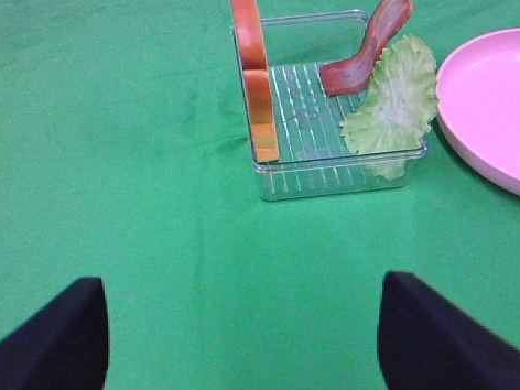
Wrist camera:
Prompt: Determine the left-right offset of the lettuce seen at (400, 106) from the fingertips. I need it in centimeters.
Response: 13.6 centimeters to the right to line up with the lettuce seen at (400, 106).

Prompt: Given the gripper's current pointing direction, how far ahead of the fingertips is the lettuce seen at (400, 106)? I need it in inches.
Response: About 13.1 inches, forward only.

